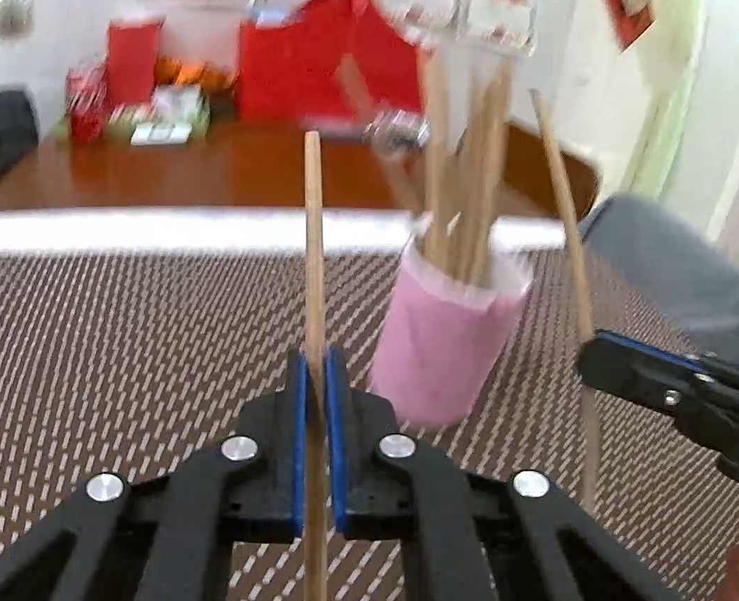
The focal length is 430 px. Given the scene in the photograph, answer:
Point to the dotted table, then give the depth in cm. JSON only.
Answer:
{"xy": [27, 346], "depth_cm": 24.3}

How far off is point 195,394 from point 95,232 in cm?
23.8

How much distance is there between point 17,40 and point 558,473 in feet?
3.935

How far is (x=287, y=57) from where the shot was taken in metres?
0.724

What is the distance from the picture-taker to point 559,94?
1.227 m

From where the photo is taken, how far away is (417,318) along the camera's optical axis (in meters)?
0.244

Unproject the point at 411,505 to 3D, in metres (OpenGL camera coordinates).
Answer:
(0.009, -0.037, -0.072)

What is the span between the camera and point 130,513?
64mm

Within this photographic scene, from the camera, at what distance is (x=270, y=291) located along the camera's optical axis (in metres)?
0.365

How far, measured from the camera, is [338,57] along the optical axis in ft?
2.468

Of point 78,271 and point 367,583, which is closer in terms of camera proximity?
point 367,583

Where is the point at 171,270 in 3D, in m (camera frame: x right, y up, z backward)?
(-0.174, 0.024, -0.355)

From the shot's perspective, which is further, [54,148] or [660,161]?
[660,161]

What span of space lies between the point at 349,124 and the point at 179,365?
2.266 feet

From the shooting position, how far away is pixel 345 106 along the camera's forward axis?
82.7cm

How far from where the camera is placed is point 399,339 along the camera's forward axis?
261 mm

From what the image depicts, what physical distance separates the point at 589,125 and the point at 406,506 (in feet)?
5.962

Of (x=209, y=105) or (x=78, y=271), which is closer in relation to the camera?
(x=78, y=271)
